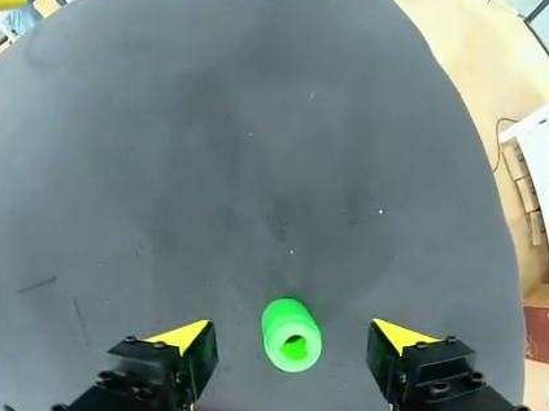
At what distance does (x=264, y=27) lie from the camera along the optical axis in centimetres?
18.6

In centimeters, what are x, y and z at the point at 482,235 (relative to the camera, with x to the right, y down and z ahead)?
(14.7, 1.9, 15.4)

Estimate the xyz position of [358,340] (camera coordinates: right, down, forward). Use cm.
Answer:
(4.8, 7.9, 14.1)

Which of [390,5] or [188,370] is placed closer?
[188,370]

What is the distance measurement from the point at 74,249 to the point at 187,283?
0.089 m

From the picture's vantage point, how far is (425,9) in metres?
1.195

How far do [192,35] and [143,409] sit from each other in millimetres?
234

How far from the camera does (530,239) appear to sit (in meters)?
0.905

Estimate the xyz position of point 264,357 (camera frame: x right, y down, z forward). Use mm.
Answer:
(-8, 86, 139)

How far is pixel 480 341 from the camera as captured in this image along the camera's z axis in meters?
0.138

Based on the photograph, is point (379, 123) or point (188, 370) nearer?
point (188, 370)

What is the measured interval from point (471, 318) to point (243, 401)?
16.2 centimetres

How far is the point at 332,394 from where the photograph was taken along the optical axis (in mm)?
133

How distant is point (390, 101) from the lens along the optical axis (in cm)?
17.3

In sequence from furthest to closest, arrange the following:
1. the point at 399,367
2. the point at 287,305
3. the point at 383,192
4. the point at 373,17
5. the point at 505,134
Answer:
the point at 505,134 > the point at 373,17 > the point at 383,192 > the point at 287,305 > the point at 399,367

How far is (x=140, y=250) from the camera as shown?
0.151 meters

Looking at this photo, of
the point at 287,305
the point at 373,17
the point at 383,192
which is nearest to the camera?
the point at 287,305

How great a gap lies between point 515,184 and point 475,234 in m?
1.323

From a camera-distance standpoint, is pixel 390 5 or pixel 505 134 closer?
pixel 390 5

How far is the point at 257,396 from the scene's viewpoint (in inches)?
5.25

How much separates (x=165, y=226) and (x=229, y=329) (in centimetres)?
7.0

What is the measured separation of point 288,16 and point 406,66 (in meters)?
0.105

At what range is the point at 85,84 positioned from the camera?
0.581ft
